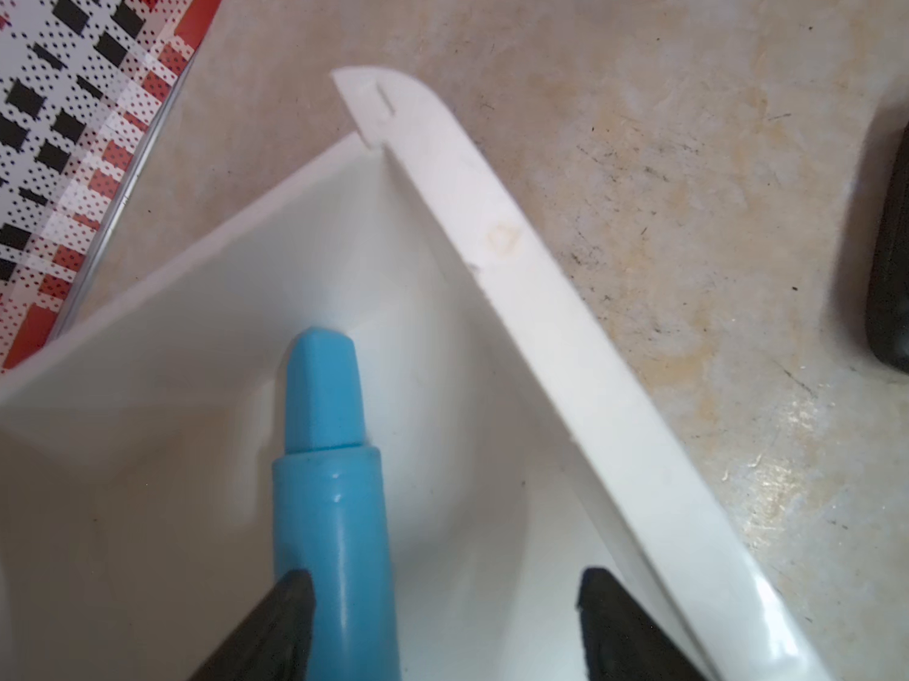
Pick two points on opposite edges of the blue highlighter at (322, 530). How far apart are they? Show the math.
Actual span ≈ 3.0 cm
Endpoints: (273, 535), (386, 524)
Apparent span = √((386 − 273)² + (535 − 524)²) = 114 px
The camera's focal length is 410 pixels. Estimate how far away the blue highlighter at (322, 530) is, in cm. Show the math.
Depth = focal length × actual span / apparent span = 410 × 3.0 / 114 = 10.8 cm
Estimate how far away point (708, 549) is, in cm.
6.3
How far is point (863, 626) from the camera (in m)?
0.229
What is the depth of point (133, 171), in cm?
42.4
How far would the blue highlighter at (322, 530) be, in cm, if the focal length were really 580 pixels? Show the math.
Depth = focal length × actual span / apparent span = 580 × 3.0 / 114 = 15.3 cm
